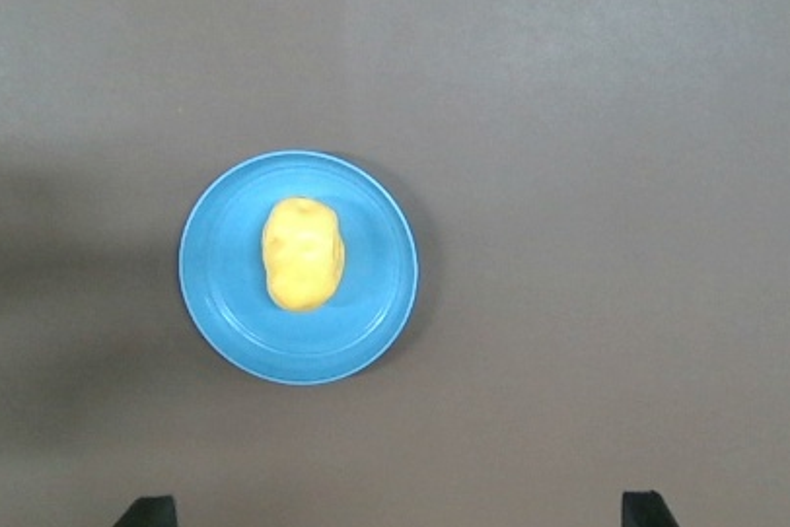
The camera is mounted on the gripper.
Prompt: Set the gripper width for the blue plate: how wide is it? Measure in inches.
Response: 7.8

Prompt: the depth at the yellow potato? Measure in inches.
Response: 23.1

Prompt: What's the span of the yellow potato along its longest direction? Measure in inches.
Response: 3.5

